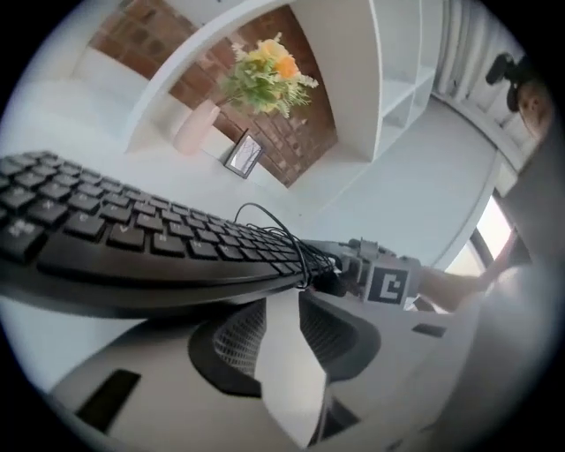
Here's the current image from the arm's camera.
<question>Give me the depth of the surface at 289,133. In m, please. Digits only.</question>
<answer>0.563</answer>
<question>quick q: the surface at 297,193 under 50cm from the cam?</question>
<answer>no</answer>
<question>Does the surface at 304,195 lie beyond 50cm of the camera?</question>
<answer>yes</answer>
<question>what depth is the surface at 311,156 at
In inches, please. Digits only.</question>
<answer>30.5</answer>
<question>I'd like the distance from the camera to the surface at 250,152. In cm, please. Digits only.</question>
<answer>44.0</answer>
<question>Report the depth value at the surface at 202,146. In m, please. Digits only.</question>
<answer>0.328</answer>
